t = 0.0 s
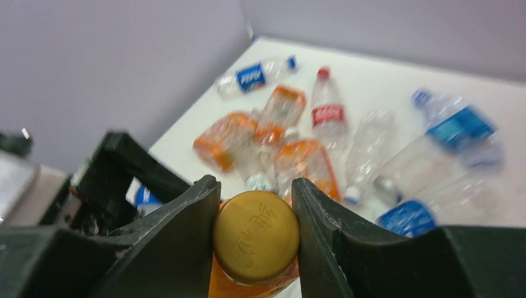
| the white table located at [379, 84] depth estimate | 25.6 inches |
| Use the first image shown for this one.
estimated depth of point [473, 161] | 17.9 inches |
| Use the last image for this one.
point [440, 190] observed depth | 18.3 inches |
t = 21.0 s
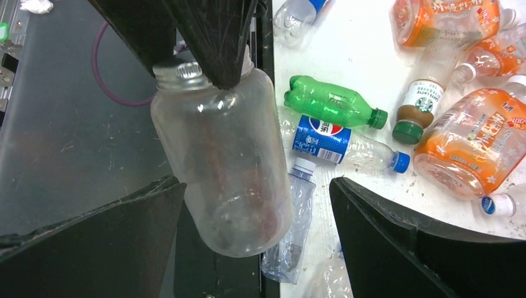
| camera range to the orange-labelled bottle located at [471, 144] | 14.1 inches |
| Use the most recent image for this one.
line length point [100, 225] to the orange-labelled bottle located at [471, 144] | 17.0 inches |
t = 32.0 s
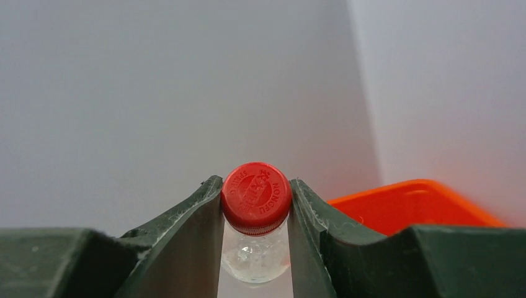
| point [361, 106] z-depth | 27.1 inches |
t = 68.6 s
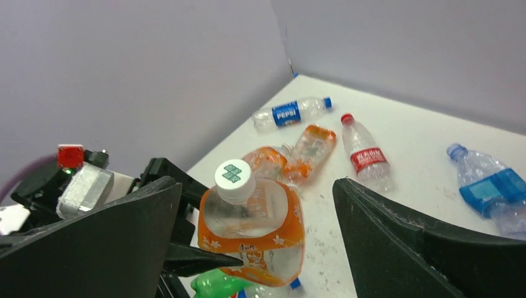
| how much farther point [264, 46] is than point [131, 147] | 6.1 inches |
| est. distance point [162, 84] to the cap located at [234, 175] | 23.9 inches |
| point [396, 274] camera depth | 3.3 inches |
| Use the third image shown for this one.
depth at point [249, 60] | 24.1 inches |
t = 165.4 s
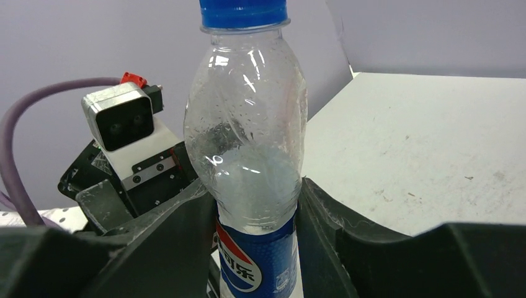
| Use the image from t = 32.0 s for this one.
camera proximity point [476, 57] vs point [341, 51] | point [476, 57] |
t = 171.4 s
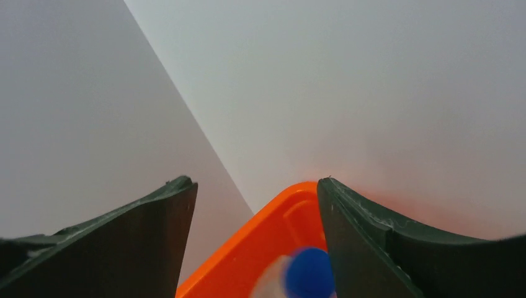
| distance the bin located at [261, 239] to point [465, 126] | 10.8 inches |
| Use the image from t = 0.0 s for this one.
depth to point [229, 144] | 24.2 inches |
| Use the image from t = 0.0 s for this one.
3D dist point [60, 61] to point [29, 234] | 27.4 inches |
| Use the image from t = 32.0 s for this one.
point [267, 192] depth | 4.5 inches |
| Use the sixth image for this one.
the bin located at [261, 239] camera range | 14.9 inches |
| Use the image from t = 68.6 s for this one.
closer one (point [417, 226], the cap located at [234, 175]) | point [417, 226] |
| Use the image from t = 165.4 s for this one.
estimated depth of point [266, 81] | 3.7 inches |
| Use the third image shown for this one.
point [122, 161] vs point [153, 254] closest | point [153, 254] |
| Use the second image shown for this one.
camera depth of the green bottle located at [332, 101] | 16.1 inches |
